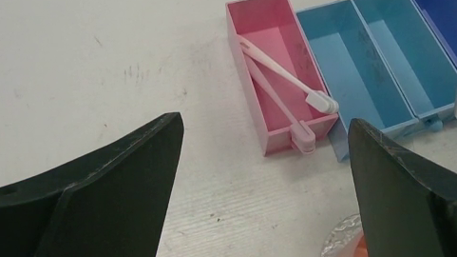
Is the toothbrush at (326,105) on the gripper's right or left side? I'm going with right.
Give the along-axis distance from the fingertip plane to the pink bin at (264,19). The pink bin: 0.281 m.
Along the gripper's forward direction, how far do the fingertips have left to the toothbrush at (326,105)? 0.131 m.
